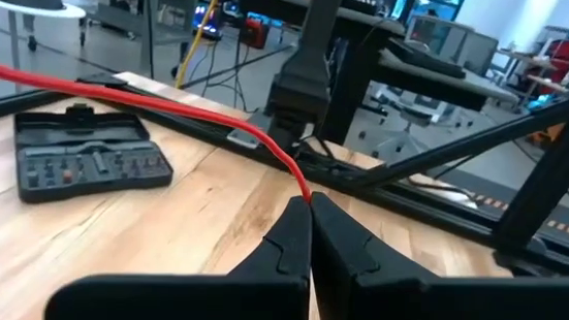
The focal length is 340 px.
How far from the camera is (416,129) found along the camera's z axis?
3.305 m

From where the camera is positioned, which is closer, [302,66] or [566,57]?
[302,66]

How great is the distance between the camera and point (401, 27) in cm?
86.3

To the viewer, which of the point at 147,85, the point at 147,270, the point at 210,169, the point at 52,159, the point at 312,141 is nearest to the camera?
the point at 147,270

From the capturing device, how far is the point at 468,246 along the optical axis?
50.2 centimetres

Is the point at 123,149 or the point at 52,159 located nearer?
the point at 52,159

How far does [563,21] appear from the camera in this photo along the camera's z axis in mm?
4074

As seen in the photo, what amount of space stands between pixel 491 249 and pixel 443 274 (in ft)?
0.446

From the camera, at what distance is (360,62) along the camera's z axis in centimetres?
88.5

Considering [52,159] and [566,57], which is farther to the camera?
[566,57]

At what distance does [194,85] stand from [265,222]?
2.874 metres

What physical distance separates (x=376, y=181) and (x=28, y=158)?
18.25 inches

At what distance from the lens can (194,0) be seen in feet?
10.059

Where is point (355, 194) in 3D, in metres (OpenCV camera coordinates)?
(0.112, 0.054, 0.535)

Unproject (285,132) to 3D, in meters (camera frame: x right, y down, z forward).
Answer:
(0.001, -0.044, 0.530)

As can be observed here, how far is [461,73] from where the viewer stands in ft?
2.854

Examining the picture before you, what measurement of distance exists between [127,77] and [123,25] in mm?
2594

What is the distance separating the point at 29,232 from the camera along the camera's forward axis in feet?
1.014

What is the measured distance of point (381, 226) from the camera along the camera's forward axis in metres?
0.486

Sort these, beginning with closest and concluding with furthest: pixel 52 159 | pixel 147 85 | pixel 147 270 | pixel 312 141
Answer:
pixel 147 270, pixel 52 159, pixel 312 141, pixel 147 85

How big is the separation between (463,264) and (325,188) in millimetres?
215

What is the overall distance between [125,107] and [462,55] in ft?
9.814

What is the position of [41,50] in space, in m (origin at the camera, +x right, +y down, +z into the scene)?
(-2.172, -0.984, 2.885)
